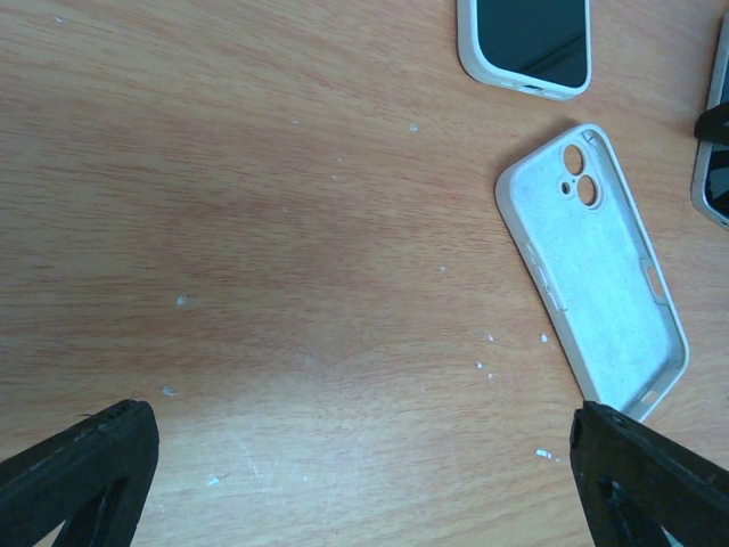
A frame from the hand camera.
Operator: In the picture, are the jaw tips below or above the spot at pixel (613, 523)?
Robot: The jaw tips appear above the spot at pixel (613, 523) in the picture.
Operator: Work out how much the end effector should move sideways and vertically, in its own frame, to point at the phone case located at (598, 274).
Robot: Move the gripper 12.1 cm to the right and 3.1 cm down.
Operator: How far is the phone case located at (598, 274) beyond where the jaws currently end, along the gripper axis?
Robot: About 13.8 cm.
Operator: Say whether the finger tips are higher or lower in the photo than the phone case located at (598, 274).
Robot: In the photo, the finger tips appear lower than the phone case located at (598, 274).
